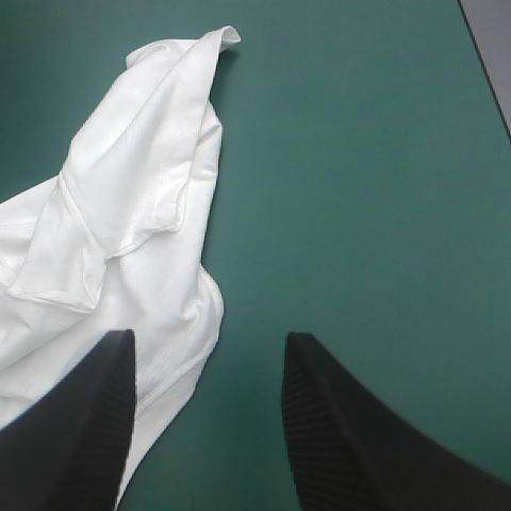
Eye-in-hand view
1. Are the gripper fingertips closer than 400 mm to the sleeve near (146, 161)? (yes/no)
yes
